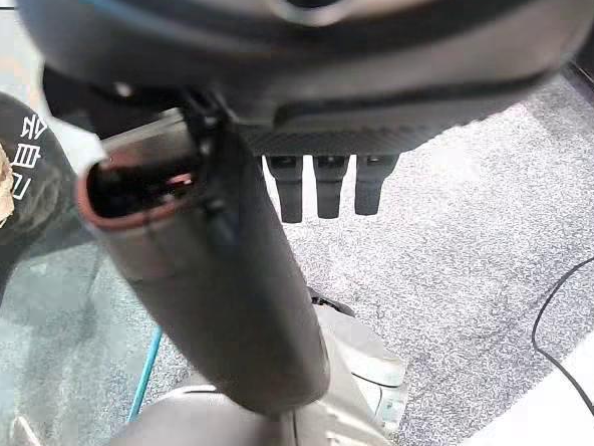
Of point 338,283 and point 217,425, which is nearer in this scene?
point 217,425

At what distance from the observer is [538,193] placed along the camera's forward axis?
22.74 inches

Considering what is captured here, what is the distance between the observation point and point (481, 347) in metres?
0.547

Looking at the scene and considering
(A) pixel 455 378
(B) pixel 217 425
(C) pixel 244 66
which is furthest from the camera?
(A) pixel 455 378

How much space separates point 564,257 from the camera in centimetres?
55.4

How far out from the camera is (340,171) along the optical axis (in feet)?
0.419

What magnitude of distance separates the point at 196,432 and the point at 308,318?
53 millimetres

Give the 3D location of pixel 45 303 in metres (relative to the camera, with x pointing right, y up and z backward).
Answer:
(-0.502, -0.162, -0.601)

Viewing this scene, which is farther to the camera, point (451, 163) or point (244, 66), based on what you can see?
point (451, 163)

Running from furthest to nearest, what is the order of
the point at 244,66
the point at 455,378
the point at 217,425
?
the point at 455,378 > the point at 217,425 > the point at 244,66

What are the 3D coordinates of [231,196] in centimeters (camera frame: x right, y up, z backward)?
(-1.2, 0.5, -5.4)

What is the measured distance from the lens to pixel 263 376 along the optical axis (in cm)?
7.2

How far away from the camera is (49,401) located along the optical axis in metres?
0.573

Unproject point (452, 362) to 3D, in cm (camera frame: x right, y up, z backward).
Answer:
(29.0, -26.0, -54.7)

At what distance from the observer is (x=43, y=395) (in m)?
0.575

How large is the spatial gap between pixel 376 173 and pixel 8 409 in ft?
2.770

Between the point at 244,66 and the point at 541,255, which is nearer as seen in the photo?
the point at 244,66

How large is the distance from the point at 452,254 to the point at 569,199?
25.0 centimetres

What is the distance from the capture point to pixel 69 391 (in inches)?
22.57

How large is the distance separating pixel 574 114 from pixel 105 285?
0.998m

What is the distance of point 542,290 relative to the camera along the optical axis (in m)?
0.550

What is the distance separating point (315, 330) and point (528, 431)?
70.2 cm

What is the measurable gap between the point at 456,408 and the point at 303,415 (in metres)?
0.595
